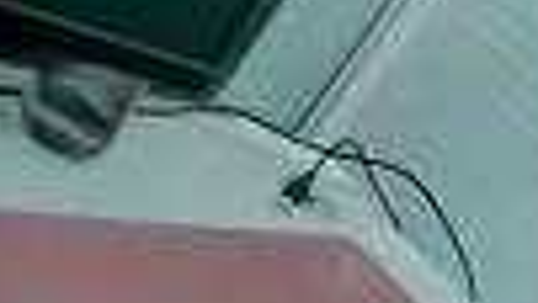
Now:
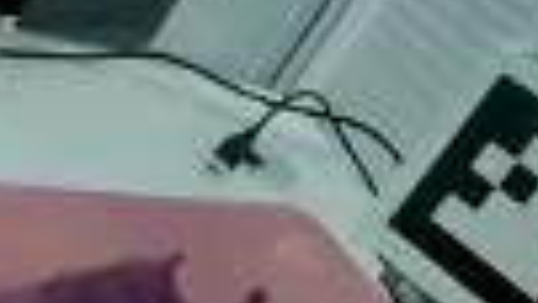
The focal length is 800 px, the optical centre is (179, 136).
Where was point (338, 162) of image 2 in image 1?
[366, 198]
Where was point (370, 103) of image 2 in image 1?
[395, 146]
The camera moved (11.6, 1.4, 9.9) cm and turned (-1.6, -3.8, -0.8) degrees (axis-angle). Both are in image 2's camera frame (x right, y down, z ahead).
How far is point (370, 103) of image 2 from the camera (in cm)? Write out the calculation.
In image 1: (395, 146)
Lens distortion: small
Corrected for the turn = (395, 146) rotated by (1.6, 3.8, 0.8) degrees = (453, 127)
Shift in x = 453 - 370 = 83 px
Pixels from centre = 453 - 179 = 274 px
Depth = (focal length * move right - pixels from centre * move ahead) / shift = (800 * 11.6 - 274 * 9.9) / 83 = (9280 - 2712.6) / 83 = 6567.4 / 83 = 79.1 cm
